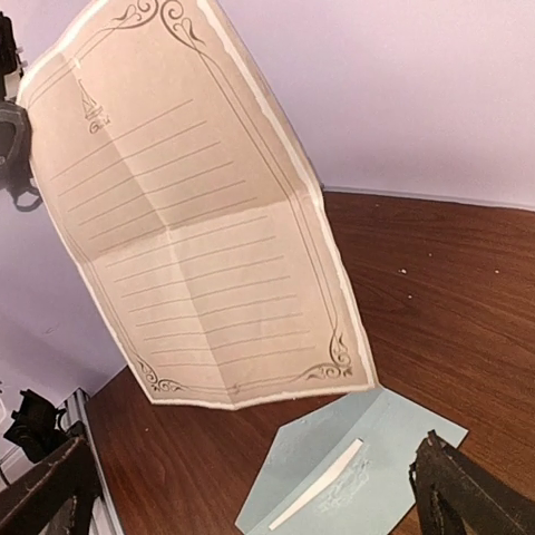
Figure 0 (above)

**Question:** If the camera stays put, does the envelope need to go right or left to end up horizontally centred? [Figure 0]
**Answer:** Left.

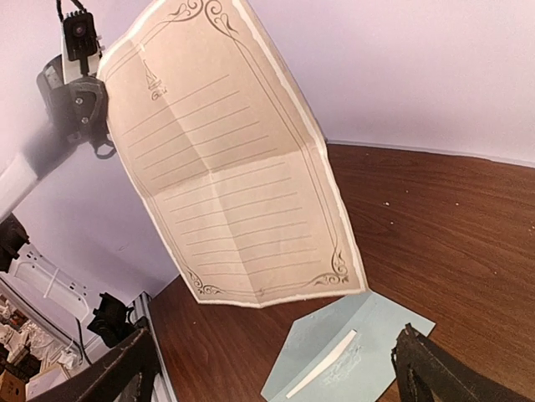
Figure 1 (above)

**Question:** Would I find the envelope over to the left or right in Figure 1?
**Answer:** Right.

